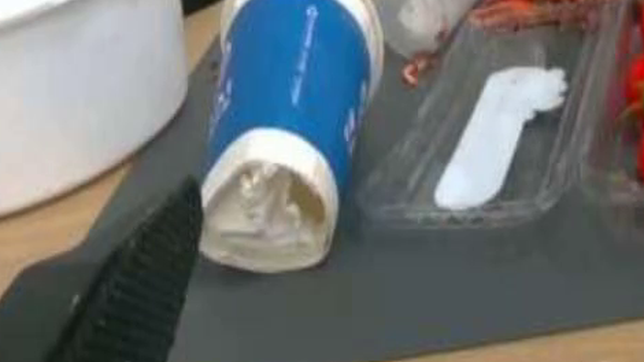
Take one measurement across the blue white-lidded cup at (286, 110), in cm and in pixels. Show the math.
Real size ≈ 7.0 cm
Edge pixels: (214, 103), (361, 119)
Size in pixels = √((361 - 214)² + (119 - 103)²) = 148 px
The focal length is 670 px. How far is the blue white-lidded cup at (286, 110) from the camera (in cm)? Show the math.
Depth = focal length · real size / size in pixels = 670 · 7.0 / 148 = 31.7 cm
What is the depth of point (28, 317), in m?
0.083
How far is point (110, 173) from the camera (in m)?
0.419
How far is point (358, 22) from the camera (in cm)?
35.5
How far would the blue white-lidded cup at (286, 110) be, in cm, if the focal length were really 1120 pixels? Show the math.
Depth = focal length · real size / size in pixels = 1120 · 7.0 / 148 = 53.0 cm
